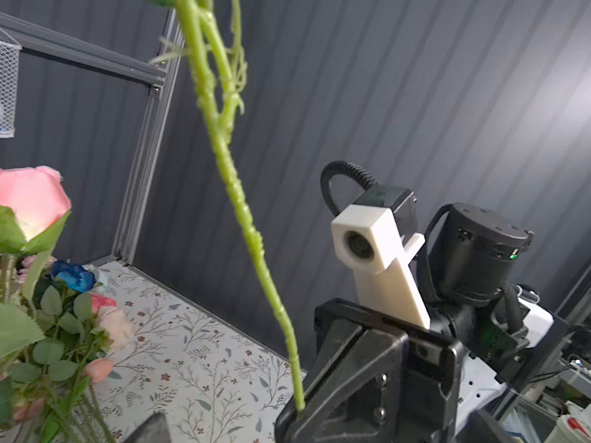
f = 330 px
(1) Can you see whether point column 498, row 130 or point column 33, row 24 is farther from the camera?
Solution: point column 498, row 130
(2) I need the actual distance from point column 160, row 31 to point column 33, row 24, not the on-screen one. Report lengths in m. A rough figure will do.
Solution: 0.28
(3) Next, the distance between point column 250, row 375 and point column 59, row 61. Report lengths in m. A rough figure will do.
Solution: 0.66
